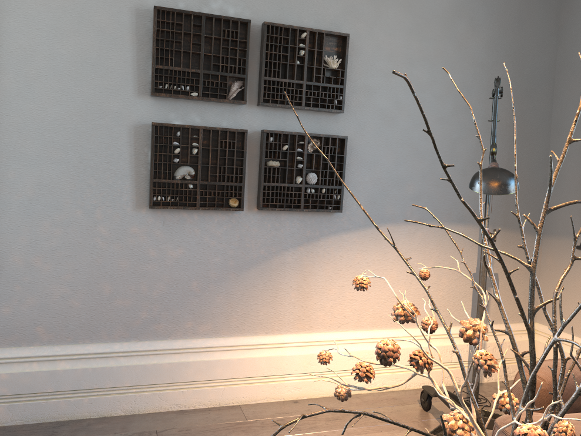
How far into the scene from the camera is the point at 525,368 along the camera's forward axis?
195cm

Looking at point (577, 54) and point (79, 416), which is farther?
point (577, 54)

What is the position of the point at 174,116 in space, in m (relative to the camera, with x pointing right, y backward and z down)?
(-0.58, -2.59, -0.51)

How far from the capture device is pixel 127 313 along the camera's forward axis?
2.59 metres

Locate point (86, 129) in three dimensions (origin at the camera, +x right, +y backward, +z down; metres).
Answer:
(-0.96, -2.47, -0.42)

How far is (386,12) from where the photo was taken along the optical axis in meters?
2.89

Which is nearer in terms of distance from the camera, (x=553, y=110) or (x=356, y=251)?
(x=356, y=251)

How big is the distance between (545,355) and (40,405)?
2.47 metres

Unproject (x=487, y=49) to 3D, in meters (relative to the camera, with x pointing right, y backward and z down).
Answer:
(1.18, -3.11, -1.01)

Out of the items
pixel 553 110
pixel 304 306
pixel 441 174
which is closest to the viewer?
pixel 304 306

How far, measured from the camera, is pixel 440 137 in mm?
3058

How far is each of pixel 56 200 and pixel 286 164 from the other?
1.13 meters

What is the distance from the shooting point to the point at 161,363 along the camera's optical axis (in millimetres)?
2617

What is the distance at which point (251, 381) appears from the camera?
109 inches

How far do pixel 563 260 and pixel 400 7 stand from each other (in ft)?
5.92

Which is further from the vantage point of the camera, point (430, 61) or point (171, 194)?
point (430, 61)

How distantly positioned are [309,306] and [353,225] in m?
0.51

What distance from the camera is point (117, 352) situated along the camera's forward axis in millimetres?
2565

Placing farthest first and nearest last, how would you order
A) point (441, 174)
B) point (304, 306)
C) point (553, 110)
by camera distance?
point (553, 110) → point (441, 174) → point (304, 306)

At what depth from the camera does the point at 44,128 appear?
7.91ft

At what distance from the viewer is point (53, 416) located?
8.14 ft

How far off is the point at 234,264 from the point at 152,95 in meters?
0.94

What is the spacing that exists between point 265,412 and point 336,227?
105cm
